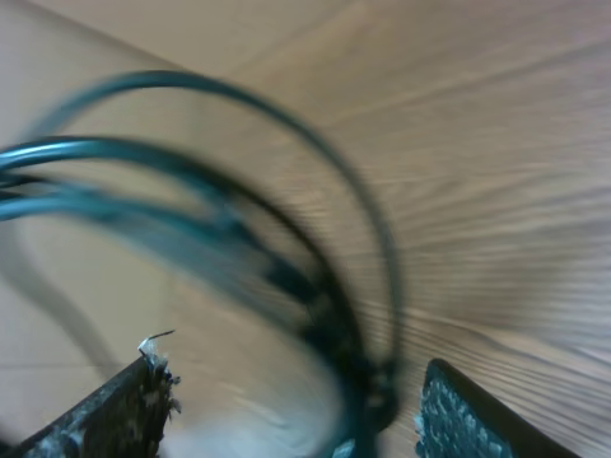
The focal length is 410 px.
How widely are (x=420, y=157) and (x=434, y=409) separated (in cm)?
34.4

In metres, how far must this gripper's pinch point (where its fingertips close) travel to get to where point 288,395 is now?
0.442

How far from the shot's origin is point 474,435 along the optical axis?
0.069 metres

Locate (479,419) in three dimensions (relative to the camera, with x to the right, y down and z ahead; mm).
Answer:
(28, 31, 68)

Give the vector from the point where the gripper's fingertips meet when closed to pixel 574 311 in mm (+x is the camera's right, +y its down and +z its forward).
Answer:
(181, 20, 180)

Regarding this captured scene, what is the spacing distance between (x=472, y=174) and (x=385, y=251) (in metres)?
0.113

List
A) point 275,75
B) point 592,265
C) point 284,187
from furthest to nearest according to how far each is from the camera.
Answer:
point 275,75 → point 284,187 → point 592,265

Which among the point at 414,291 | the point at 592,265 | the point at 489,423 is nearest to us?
the point at 489,423

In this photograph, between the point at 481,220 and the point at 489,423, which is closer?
the point at 489,423

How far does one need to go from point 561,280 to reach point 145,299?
2.494 ft

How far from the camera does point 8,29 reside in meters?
0.706

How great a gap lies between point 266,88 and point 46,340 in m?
0.594

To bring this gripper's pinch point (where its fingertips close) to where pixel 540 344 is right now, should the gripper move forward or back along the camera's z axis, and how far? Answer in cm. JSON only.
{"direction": "forward", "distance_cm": 19.4}

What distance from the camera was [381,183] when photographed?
44.0 cm

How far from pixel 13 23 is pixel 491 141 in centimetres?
81.2

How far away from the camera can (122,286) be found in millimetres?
816

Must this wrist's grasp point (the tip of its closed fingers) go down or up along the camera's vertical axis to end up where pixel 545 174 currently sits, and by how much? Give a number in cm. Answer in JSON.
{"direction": "up", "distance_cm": 7.5}

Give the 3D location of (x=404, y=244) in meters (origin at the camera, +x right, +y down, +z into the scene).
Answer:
(0.095, 0.015, 0.400)

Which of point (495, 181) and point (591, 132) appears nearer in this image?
point (591, 132)

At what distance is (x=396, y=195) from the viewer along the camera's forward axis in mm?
420

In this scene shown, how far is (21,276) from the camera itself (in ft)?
2.344

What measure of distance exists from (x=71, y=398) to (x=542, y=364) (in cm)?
79.2

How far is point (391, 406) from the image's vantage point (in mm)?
380

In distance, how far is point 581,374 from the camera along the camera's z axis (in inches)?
10.49

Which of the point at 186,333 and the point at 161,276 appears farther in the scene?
the point at 161,276

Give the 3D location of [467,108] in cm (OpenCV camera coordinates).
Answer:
(14.5, -10.8, 36.9)

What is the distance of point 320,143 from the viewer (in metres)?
0.540
